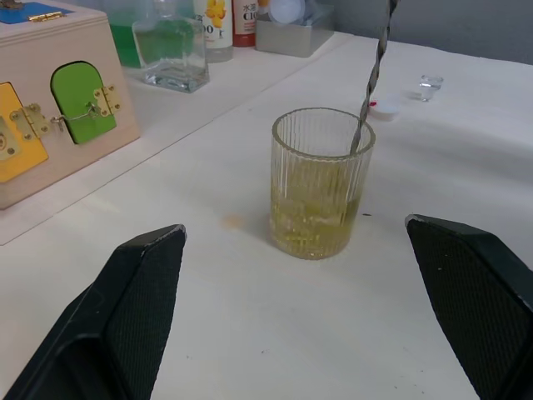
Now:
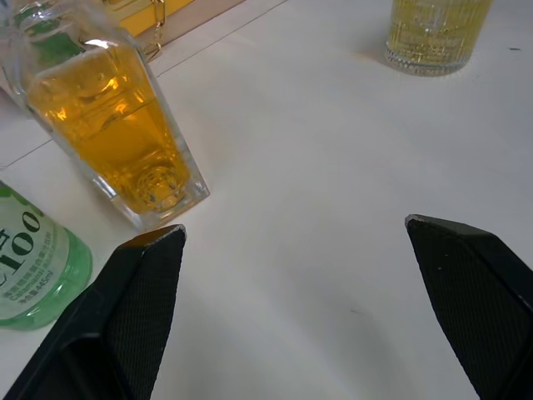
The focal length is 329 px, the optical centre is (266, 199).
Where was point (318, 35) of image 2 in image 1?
[203, 205]
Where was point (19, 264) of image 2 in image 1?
out of view
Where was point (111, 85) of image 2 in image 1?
out of view
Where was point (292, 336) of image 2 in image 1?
out of view
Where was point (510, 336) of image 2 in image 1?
on the gripper
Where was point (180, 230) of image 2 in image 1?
on the gripper
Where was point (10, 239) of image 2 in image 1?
out of view
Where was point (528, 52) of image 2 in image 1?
[396, 227]
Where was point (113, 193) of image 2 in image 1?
out of view
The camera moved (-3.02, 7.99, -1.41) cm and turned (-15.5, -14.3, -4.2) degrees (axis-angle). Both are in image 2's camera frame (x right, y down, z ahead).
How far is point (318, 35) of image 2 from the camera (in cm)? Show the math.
Same point in image 1: (203, 205)
Lens distortion: small
With the camera's turn undone = (203, 205) rotated by (15.5, 14.3, 4.2) degrees = (289, 113)
Parallax in y = 113 − 35 = 78 px
Pixels from centre = 113 − 199 = -86 px
Depth = (focal length × move down − pixels from centre × move ahead) ÷ parallax = (329 × 7.99 − (-86) × (-1.41)) ÷ 78 = (2628.71 − 121.26) ÷ 78 = 2507.45 ÷ 78 = 32.1 cm
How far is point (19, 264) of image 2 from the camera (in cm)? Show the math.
Same point in image 1: out of view, so can't triangulate
Estimated depth ≈ 14.9 cm
